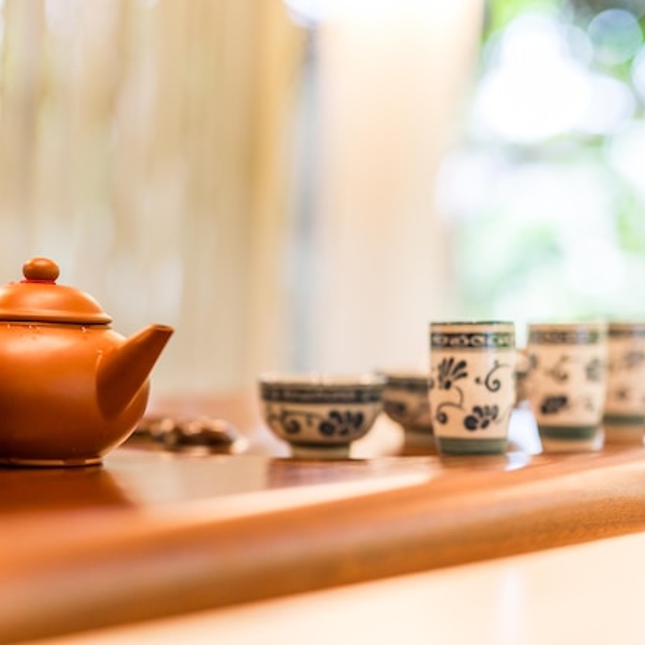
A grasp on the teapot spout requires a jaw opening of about 2 cm.
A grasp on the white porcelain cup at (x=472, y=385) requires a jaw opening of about 4 cm.
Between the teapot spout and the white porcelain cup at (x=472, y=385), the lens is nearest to the teapot spout.
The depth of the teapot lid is 65 cm.
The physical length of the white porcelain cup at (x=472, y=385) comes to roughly 6 cm.
